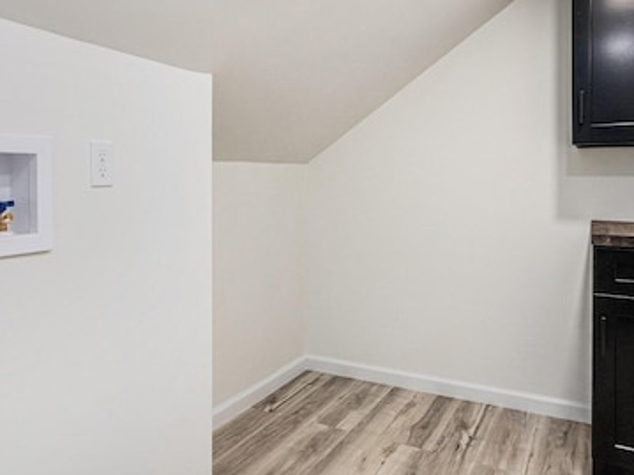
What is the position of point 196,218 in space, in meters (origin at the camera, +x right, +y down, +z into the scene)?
(-0.39, -0.07, 1.78)

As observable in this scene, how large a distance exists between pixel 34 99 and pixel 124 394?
0.82m

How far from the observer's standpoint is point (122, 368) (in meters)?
1.56

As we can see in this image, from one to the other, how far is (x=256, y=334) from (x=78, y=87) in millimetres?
1858

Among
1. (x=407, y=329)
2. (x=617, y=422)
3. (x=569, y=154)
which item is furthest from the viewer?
(x=407, y=329)

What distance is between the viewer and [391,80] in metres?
2.80

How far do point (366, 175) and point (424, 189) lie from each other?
0.35 meters

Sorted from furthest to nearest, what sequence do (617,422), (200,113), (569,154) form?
(569,154) → (617,422) → (200,113)

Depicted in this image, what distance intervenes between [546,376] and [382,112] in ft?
5.28

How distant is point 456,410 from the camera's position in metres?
2.90

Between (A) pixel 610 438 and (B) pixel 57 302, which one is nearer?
(B) pixel 57 302

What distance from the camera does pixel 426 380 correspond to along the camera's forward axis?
3.12 m

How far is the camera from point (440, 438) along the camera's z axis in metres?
2.59

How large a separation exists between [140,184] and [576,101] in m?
1.84

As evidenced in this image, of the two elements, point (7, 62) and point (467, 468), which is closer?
point (7, 62)

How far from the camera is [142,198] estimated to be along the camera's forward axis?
5.15ft

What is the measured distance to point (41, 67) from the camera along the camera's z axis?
1252 mm

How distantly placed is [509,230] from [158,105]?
194cm

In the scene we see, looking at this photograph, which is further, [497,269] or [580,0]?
[497,269]

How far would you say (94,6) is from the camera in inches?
49.9

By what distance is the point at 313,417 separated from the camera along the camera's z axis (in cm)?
280

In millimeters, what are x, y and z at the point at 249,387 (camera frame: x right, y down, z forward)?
(-347, 762, 2915)

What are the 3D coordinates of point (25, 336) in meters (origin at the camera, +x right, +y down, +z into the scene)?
(-0.67, 0.22, 1.28)
